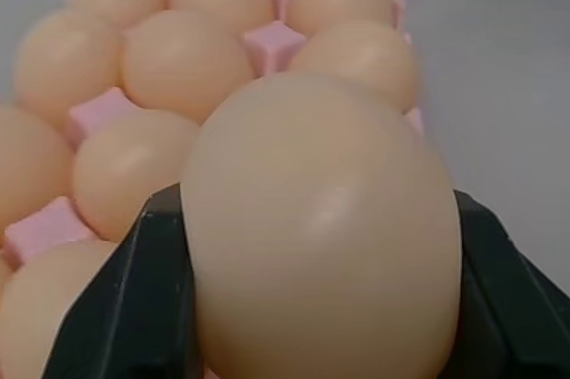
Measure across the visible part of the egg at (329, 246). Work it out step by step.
Actual span ≈ 3.3 cm
Endpoints: (192, 263), (459, 231)
Apparent span = √((459 − 192)² + (263 − 231)²) = 269 px
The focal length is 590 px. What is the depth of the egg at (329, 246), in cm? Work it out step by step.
Distance = focal length × actual span / apparent span = 590 × 3.3 / 269 = 7.2 cm
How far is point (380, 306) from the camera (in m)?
0.066
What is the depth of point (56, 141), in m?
0.157
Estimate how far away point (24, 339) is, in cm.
10.9
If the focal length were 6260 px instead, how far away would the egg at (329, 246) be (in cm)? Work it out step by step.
Distance = focal length × actual span / apparent span = 6260 × 3.3 / 269 = 76.8 cm
